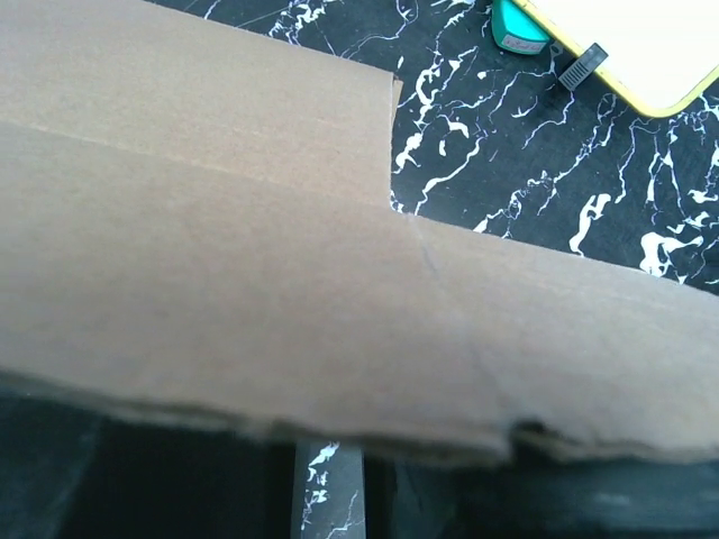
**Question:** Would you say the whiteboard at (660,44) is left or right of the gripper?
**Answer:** Right.

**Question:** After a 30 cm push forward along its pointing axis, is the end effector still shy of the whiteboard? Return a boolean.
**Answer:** False

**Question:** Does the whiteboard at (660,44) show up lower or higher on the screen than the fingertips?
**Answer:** Higher.

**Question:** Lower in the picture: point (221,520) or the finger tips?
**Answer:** Point (221,520).

